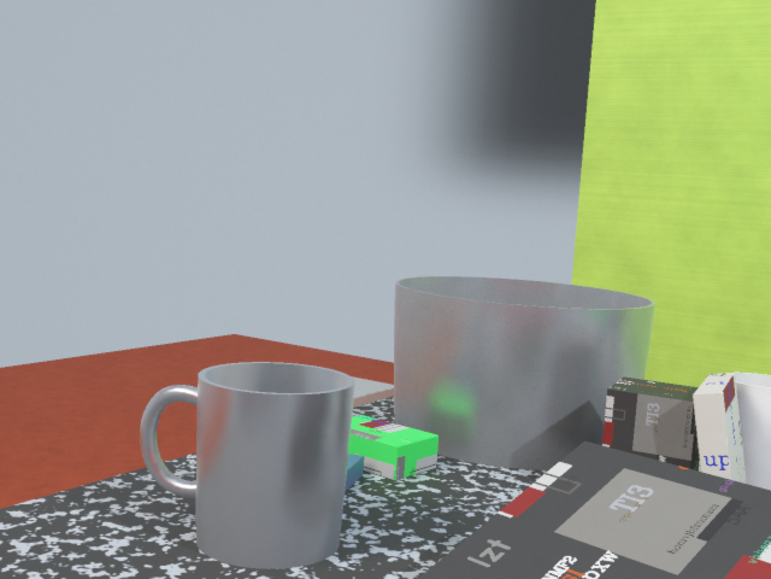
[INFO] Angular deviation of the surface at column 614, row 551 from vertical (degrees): 72°
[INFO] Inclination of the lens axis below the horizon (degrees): 6°
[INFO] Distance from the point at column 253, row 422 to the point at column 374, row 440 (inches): 8.1 in
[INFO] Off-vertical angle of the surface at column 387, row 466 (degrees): 0°
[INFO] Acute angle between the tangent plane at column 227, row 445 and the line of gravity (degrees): 2°
